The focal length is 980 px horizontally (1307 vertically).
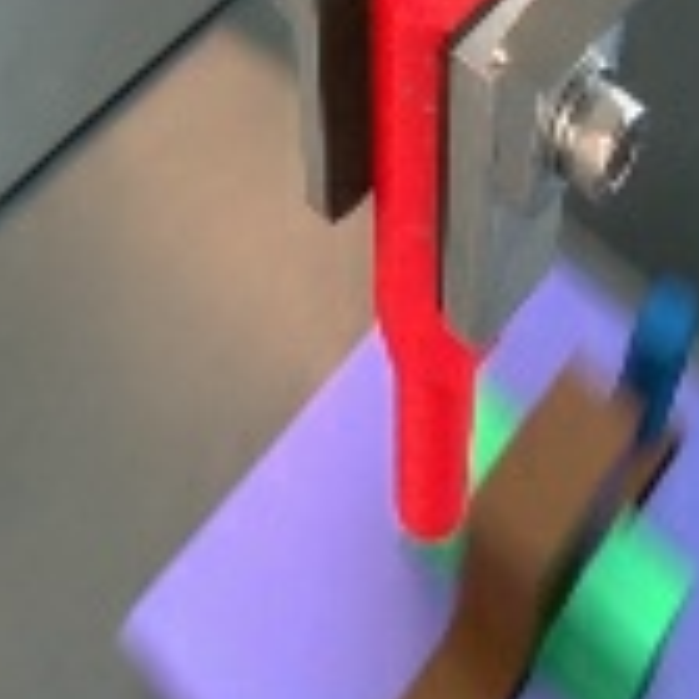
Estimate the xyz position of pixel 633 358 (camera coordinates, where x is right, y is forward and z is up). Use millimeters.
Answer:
(109, 372, -3)

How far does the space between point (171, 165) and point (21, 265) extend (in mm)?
94

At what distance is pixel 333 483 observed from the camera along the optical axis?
41.2 cm

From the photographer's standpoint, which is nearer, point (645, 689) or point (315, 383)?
point (645, 689)

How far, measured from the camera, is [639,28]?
473 millimetres

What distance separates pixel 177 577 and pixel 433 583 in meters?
0.104

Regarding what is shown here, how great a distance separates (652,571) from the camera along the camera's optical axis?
330mm

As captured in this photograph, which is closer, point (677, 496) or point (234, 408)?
point (677, 496)

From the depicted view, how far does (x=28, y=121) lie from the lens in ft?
1.855

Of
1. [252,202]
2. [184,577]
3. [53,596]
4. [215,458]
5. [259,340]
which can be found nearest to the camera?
[184,577]

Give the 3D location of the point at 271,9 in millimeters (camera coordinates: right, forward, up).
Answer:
(-49, 632, 162)

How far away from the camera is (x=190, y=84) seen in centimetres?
60.2

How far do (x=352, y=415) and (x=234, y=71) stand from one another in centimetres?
24.3

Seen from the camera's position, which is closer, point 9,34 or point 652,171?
point 652,171

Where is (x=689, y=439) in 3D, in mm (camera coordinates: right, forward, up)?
(147, 417, -30)

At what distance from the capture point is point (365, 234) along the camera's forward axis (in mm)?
545

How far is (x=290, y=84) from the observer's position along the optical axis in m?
0.601

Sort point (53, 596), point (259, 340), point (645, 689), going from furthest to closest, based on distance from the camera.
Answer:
point (259, 340), point (53, 596), point (645, 689)

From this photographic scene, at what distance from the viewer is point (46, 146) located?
57.1cm

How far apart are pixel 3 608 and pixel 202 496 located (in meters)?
0.099

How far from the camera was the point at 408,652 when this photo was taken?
0.376m

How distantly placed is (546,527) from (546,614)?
4.3 cm

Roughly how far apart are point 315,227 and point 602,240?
16.0 centimetres
